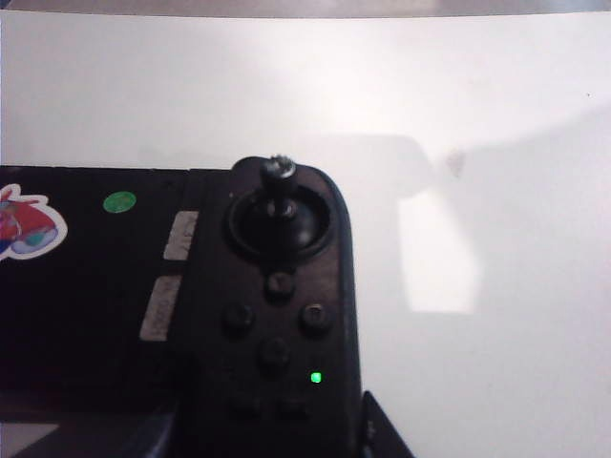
What distance is there between the twin stick at column 278, row 182 and the spot at column 142, row 200? I need it in cm. Digits only. -> 5.7
Measure the spot at column 35, row 248 to the spot at column 326, row 55, straight line. I need it in cm. Digits only. -> 16.6
Figure out whether the spot at column 142, row 200 or the twin stick at column 278, row 182 is nearer the camera. -> twin stick at column 278, row 182
Judging by depth only, is the spot at column 326, row 55 nearer to the viewer than the spot at column 27, row 420? Answer yes or no. -> no
